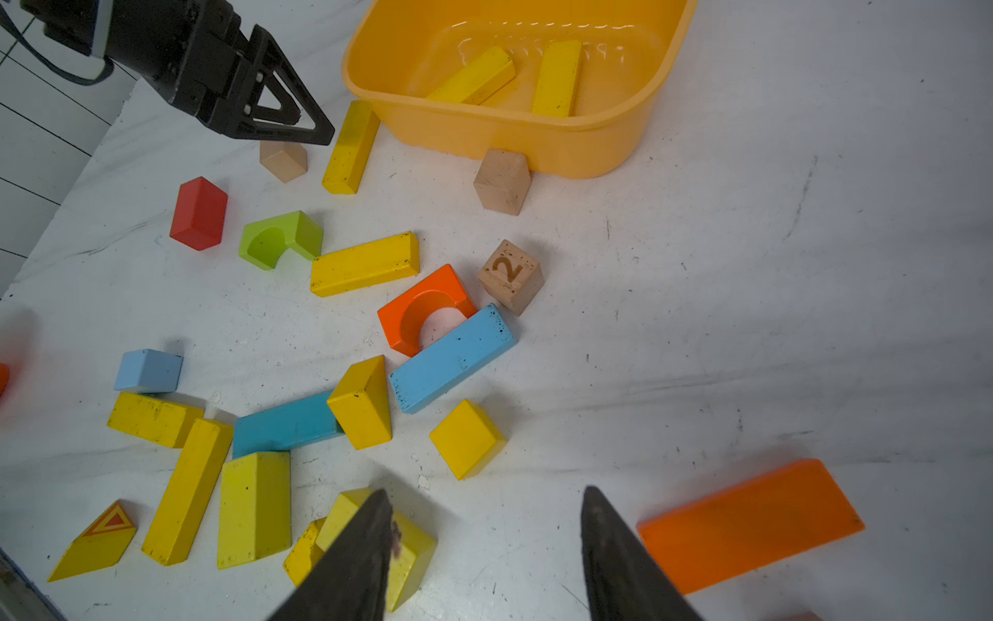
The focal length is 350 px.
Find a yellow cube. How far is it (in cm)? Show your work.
Position in the image: (467, 438)
Endpoints: (443, 458), (491, 420)
Span in pixels = √((491 - 443)² + (458 - 420)²) = 61 px
Physical span ≈ 3.3 cm
Distance from the camera = focal length · physical span / span in pixels = 350 · 3.3 / 61 = 18.9 cm
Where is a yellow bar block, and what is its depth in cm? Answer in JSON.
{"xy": [253, 535], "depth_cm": 21.5}
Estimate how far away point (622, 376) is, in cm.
21.0
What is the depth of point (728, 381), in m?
0.193
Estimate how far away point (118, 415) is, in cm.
30.1
